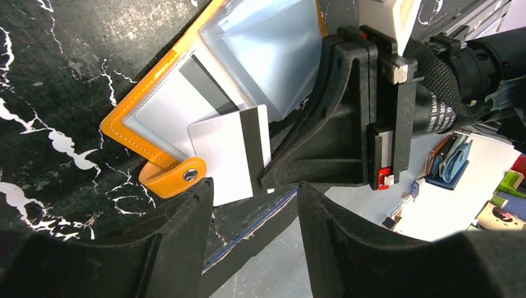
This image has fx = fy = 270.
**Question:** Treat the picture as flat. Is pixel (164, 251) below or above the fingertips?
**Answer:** Below

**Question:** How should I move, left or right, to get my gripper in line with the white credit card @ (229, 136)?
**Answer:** Left

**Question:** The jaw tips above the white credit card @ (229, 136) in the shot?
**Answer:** No

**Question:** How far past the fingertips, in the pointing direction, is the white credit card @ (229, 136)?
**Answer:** 4.5cm

